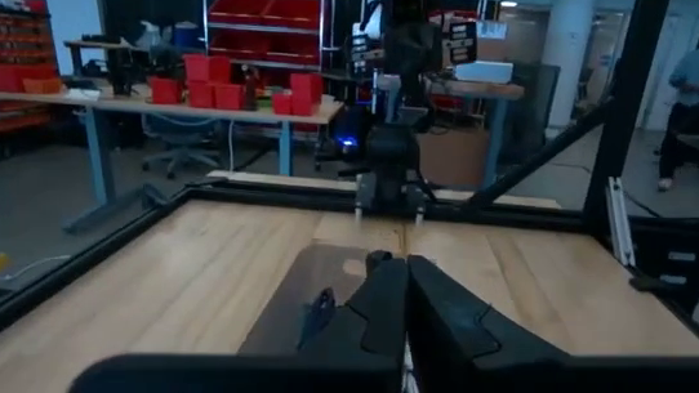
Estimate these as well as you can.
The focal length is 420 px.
Work out how far the surface at 14,86 is from the camera's viewpoint. I need it in meters.
2.49 metres
How much farther than the surface at 454,356 is the surface at 280,313 from the camera, in meters?
0.40 metres
Please estimate how far the surface at 111,179 lies from the surface at 454,356. I need it in meters.
3.38 metres
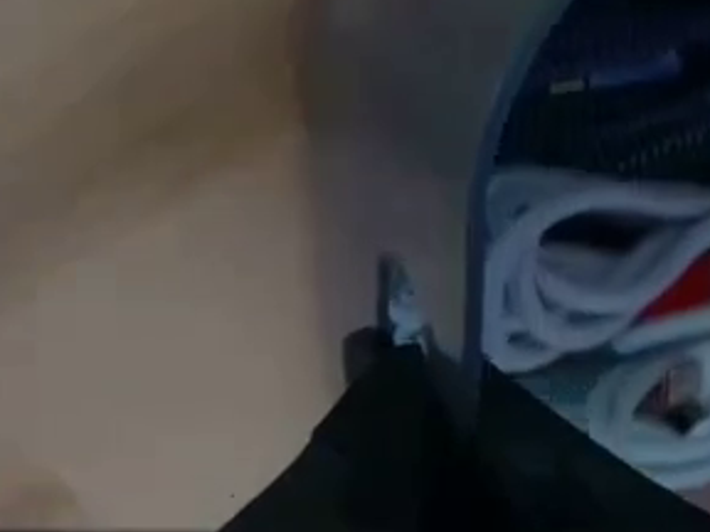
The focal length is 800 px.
Work out how far the surface at 60,277 is from the camera's viewpoint. I need it in meters.
0.16 metres
How much farther than the surface at 541,112 is the surface at 114,437 from the camera, in meters?
0.04 metres
Please estimate how far the surface at 287,119 lies from the surface at 518,284. I need it in meters.
0.06 metres
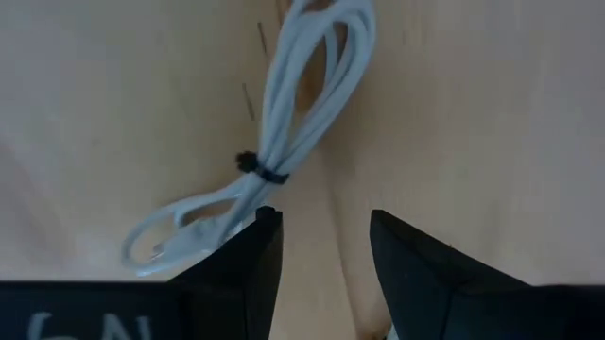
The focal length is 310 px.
Work out how far the surface at 60,43 is from the camera's viewpoint. I need it in meters.
0.10 metres
How much farther than the surface at 370,85 is the surface at 546,232 from the camera, in meters?
0.04 metres
Please estimate how far the surface at 384,259 lies from the surface at 370,85. I need it in meters.
0.06 metres
